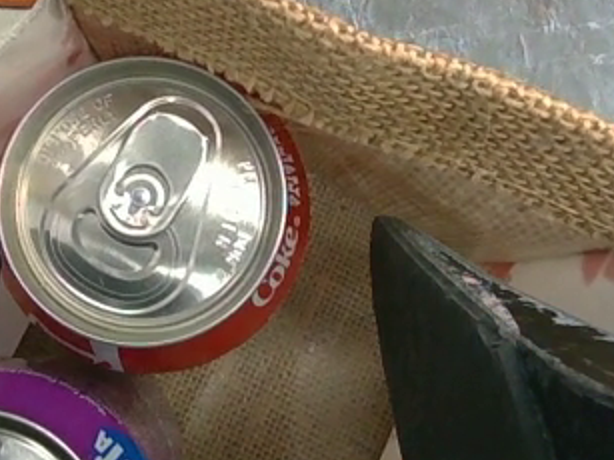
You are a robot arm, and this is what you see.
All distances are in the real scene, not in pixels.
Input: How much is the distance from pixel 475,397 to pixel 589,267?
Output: Somewhere around 0.068m.
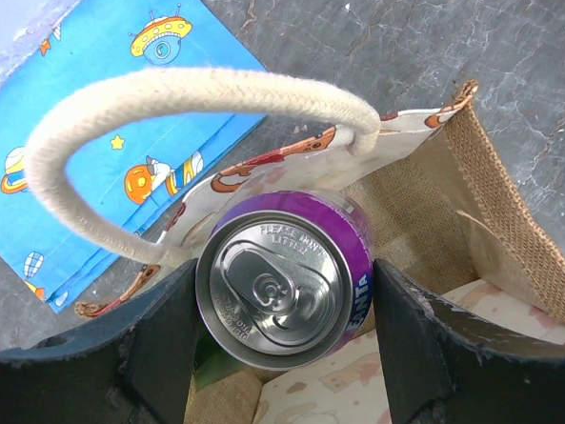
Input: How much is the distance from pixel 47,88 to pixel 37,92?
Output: Somewhere around 0.010m.
